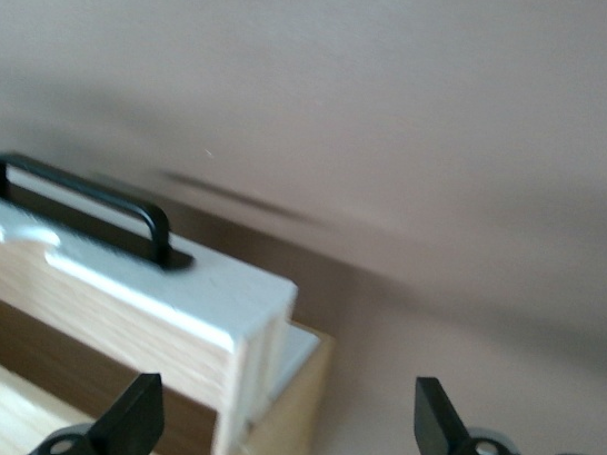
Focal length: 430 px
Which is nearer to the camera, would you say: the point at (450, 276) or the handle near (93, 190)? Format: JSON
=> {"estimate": "handle near (93, 190)"}
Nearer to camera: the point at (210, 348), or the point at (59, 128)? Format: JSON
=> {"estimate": "point at (210, 348)"}
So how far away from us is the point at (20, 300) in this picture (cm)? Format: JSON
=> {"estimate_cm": 41.0}
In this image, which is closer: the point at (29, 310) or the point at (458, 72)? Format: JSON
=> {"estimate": "point at (458, 72)"}
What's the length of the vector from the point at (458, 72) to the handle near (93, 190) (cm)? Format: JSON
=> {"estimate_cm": 26.9}
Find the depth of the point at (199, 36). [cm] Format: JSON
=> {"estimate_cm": 39.5}
